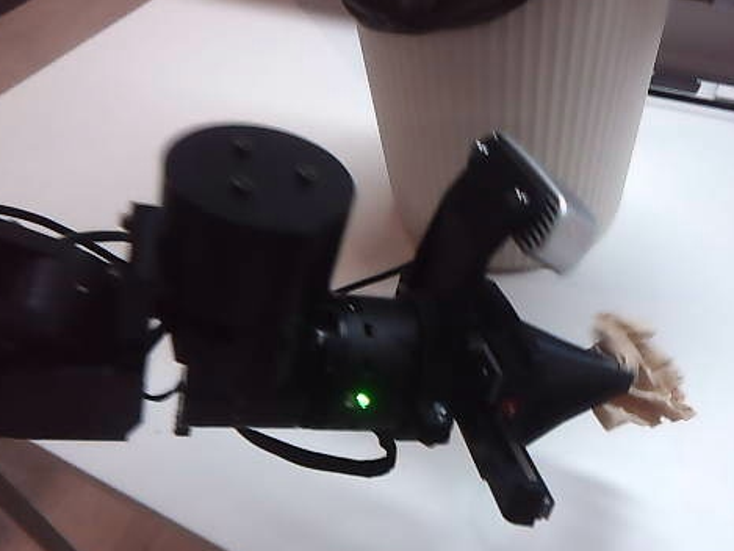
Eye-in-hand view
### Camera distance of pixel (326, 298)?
Pixel (326, 298) sits about 27.0 cm away.

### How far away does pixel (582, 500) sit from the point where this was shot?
Looks like 40.8 cm.

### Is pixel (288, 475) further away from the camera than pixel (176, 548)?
No

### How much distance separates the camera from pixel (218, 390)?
Around 24.6 cm.

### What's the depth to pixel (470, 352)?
Somewhere near 27.6 cm.

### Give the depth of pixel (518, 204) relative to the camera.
Roughly 24.2 cm from the viewpoint.

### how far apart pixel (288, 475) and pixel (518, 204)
I get 27.5 cm.

